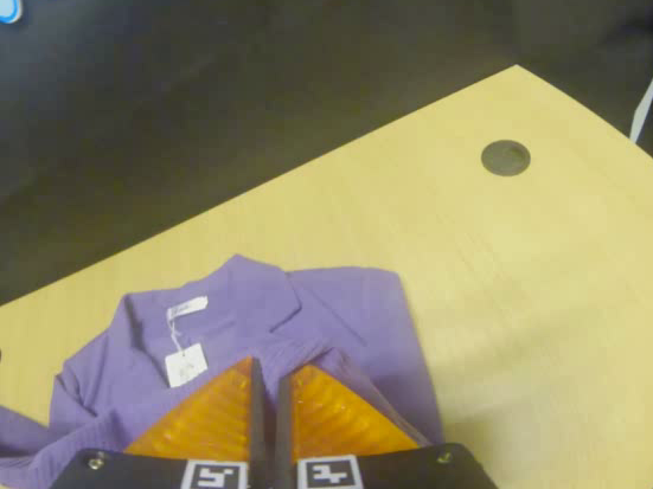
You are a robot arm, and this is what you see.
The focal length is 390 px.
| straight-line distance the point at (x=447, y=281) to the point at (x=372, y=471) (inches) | 10.5 |
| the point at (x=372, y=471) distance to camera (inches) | 2.9 |
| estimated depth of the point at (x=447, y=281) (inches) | 12.7 |
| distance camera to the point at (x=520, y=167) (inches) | 14.2 |
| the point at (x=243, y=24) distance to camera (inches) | 12.7 |
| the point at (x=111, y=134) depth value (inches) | 15.0 |
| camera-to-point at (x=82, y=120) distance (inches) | 14.0 |
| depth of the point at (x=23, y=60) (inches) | 10.7 |
